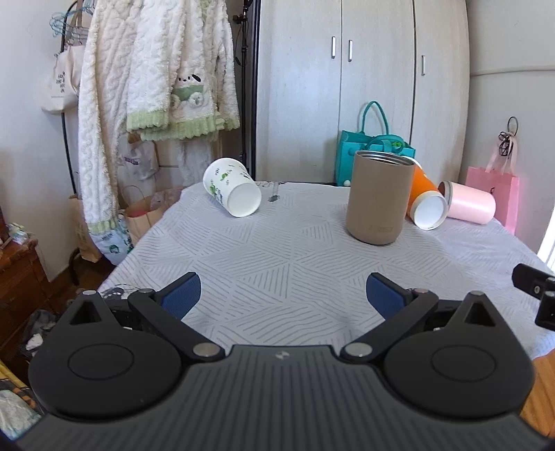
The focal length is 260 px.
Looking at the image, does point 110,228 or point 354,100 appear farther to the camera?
point 354,100

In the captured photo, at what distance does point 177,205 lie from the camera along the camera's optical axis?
1.204 feet

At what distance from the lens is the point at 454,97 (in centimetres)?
95.8

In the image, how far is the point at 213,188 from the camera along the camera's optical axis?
0.363 meters

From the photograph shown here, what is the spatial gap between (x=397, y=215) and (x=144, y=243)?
296mm

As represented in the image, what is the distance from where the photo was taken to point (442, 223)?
36.6cm

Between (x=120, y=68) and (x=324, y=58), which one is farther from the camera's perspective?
(x=324, y=58)

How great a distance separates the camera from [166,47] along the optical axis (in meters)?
0.530

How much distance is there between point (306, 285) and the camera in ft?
0.754

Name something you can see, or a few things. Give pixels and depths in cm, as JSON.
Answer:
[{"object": "pink cup", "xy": [468, 203], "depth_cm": 35.8}, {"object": "orange paper cup", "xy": [425, 201], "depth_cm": 32.6}, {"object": "white patterned cloth", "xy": [277, 263], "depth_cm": 26.2}, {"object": "tan tumbler", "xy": [380, 197], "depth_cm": 27.4}]

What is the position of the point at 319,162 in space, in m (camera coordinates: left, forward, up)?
(-0.164, 1.083, 0.222)

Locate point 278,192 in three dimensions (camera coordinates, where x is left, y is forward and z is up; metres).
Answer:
(0.004, 0.444, 0.038)

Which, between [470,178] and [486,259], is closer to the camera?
[486,259]

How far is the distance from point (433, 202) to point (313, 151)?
0.783 metres

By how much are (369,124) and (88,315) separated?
111.9 centimetres

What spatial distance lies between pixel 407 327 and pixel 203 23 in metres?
0.941

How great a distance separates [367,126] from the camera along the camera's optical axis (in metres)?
1.012

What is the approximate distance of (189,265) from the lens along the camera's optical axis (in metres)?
0.249
